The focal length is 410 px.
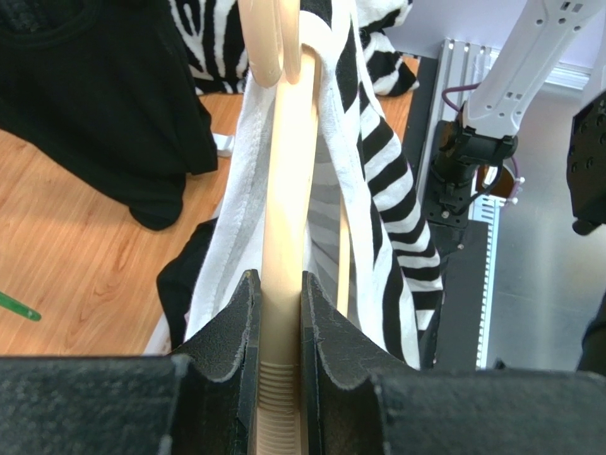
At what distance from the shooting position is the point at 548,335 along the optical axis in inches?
22.37

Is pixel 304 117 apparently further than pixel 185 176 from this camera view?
No

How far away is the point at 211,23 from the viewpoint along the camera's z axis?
24.95 inches

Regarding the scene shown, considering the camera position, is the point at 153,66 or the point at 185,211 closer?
the point at 153,66

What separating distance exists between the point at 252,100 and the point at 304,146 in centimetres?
3.1

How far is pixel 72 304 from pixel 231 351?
580 millimetres

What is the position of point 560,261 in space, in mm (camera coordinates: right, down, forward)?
(382, 50, 619)

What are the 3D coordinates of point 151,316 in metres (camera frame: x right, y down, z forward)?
(-0.210, 0.124, 0.557)

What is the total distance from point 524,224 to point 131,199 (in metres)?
0.591

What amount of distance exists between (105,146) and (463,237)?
520 mm

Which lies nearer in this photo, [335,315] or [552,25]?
[335,315]

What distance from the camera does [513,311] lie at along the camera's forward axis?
581 mm

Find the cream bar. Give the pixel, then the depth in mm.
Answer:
(288, 190), 128 mm

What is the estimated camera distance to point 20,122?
455 millimetres

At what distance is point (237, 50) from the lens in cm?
66.0

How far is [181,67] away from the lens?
1.523 feet

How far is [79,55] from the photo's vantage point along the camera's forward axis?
420 millimetres

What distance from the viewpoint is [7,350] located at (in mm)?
528
